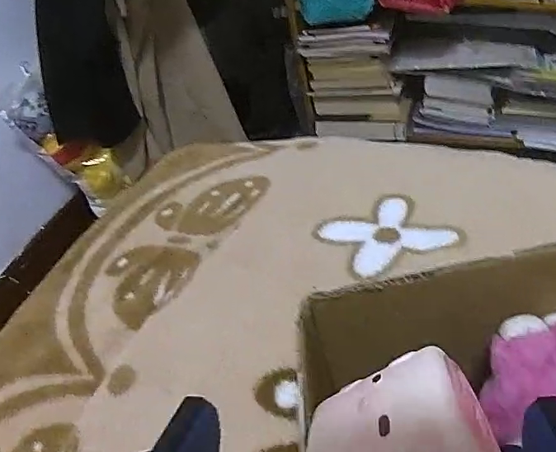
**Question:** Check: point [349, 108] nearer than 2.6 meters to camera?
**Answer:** Yes.

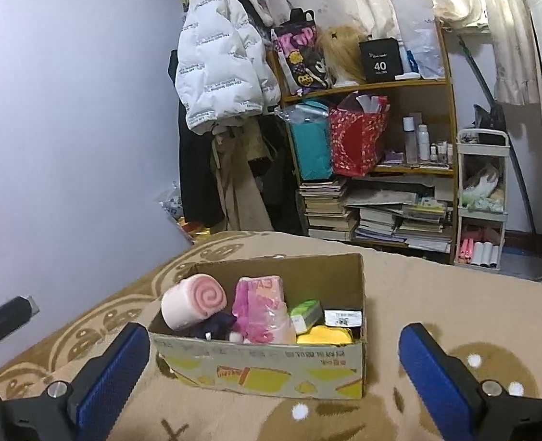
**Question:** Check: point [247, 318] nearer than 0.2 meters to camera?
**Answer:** No.

